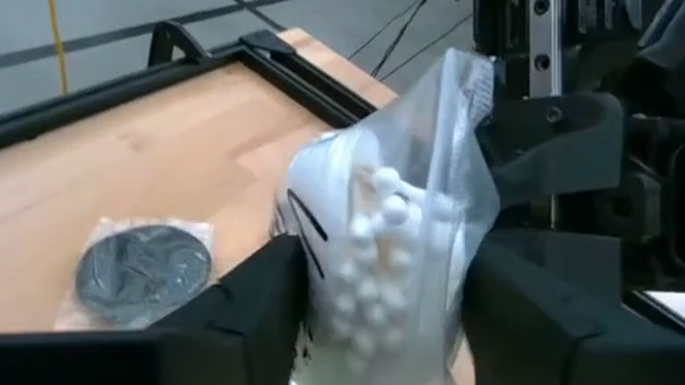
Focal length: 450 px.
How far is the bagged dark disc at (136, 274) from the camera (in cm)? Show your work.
True size ≈ 9.2 cm
Opposite edges: (84, 306), (197, 238)
Size in pixels = √((197 - 84)² + (306 - 238)²) = 132 px
Distance from the camera = focal length × true size / size in pixels = 450 × 9.2 / 132 = 31.4 cm
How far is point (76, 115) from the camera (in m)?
0.418
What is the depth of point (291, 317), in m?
0.085
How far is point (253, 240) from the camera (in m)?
0.400
